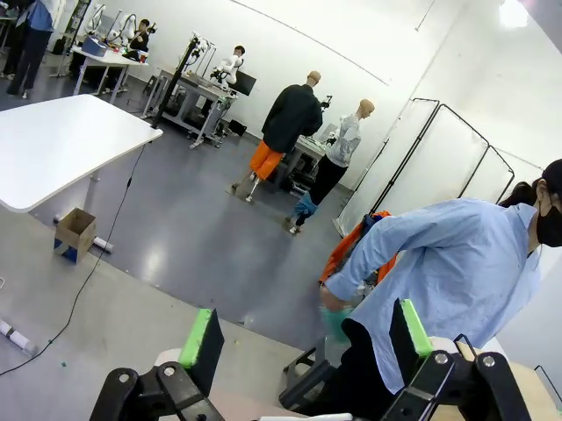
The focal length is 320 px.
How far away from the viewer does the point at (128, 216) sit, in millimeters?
2501
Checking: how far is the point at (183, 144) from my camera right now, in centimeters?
475.4
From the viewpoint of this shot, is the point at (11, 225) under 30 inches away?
No
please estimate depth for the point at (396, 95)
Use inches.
250.1
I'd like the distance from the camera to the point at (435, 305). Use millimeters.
729
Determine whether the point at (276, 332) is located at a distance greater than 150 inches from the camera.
No
